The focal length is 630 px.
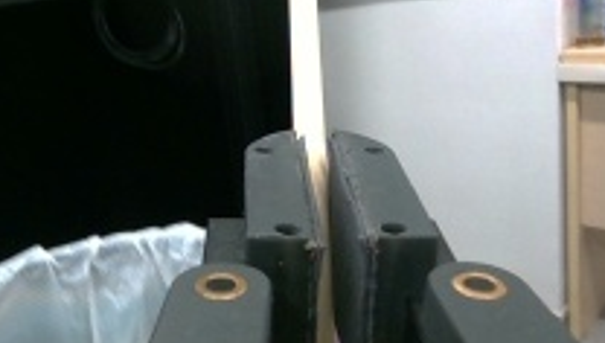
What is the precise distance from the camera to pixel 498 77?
4.906 ft

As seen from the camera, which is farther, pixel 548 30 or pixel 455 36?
pixel 455 36

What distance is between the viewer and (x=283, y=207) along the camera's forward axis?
0.276 ft

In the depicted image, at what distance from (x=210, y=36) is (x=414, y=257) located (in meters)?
1.552

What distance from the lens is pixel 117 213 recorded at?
5.018 feet

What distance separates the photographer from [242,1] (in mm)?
1517

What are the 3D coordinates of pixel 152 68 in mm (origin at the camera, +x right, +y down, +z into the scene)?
(-373, -257, 1539)

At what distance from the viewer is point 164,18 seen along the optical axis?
5.100 ft

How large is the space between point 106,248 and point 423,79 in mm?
1342

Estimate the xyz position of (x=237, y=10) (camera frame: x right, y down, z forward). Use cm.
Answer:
(-16.0, -39.1, 151.0)

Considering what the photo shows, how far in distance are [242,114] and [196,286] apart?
1528mm

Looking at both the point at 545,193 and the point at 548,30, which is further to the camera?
the point at 545,193

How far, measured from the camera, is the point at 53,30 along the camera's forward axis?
133.5cm

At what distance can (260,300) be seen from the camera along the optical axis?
0.068 metres

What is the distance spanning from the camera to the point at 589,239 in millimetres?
1591

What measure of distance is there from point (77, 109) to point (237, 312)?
1.446m

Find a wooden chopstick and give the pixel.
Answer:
[303, 15]

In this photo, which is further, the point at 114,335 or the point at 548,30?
the point at 548,30
